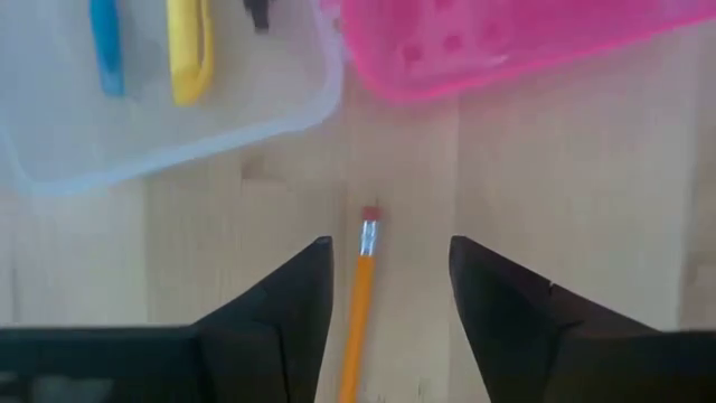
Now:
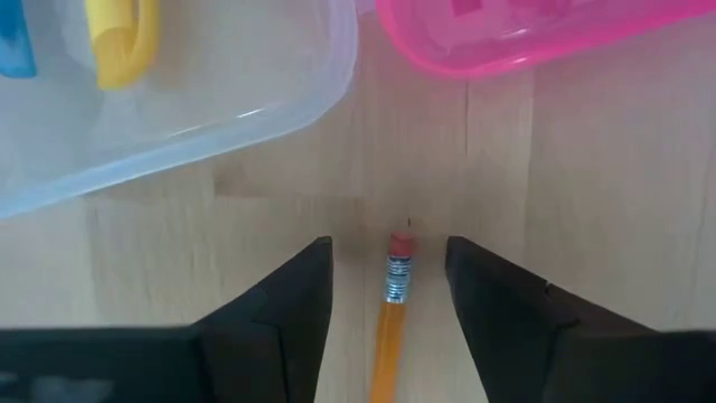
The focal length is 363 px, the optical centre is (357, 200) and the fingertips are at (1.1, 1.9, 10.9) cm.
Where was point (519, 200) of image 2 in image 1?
[451, 187]
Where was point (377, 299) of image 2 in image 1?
[354, 253]
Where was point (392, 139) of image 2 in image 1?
[366, 144]
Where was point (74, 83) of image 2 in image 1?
[152, 101]
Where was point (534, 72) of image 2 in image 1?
[459, 101]
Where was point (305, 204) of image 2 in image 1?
[306, 187]
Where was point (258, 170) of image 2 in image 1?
[275, 161]
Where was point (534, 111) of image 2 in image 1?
[459, 127]
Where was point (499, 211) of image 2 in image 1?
[437, 193]
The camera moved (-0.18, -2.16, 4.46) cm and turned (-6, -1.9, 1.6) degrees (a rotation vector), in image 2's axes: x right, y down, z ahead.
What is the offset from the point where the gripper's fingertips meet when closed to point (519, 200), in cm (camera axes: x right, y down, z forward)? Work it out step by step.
In image 1: (451, 187)
Lens distortion: small
Without the rotation = (451, 187) rotated by (6, 1.9, -1.6) degrees = (464, 146)
Shift in x = 464 - 519 = -55 px
Pixels from centre = 464 - 357 = 107 px
Depth = (focal length * move right - pixels from centre * move ahead) / shift = (363 * (-0.18) - 107 * 4.46) / (-55) = (-65.34 - 477.22) / (-55) = -542.56 / (-55) = 9.9 cm
Right of the camera = (x - centre x) * depth / focal length = (519 - 357) * 9.9 / 363 = 4.4 cm
Down from the camera = (y - centre y) * depth / focal length = (200 - 200) * 9.9 / 363 = 0.0 cm
From the fingertips = (right, down, depth) - fingertips = (4.4, 0.0, 9.9) - (1.1, 1.9, 10.9) = (3.3, -1.9, -1.0) cm
Would the fingertips close on that exact spot? no
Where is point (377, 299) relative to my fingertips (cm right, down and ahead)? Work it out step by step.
In image 1: (354, 253)
Lens distortion: small
Without the rotation = (354, 253) rotated by (6, 1.9, -1.6) degrees = (367, 215)
Shift in y = 215 - 299 = -84 px
Pixels from centre = 215 - 200 = 15 px
Depth = (focal length * move down - pixels from centre * move ahead) / shift = (363 * (-2.16) - 15 * 4.46) / (-84) = (-784.08 - 66.9) / (-84) = -850.98 / (-84) = 10.1 cm
Right of the camera = (x - centre x) * depth / focal length = (377 - 357) * 10.1 / 363 = 0.6 cm
Down from the camera = (y - centre y) * depth / focal length = (299 - 200) * 10.1 / 363 = 2.8 cm
From the fingertips = (right, down, depth) - fingertips = (0.6, 2.8, 10.1) - (1.1, 1.9, 10.9) = (-0.5, 0.9, -0.8) cm
Would the fingertips close on that exact spot? yes
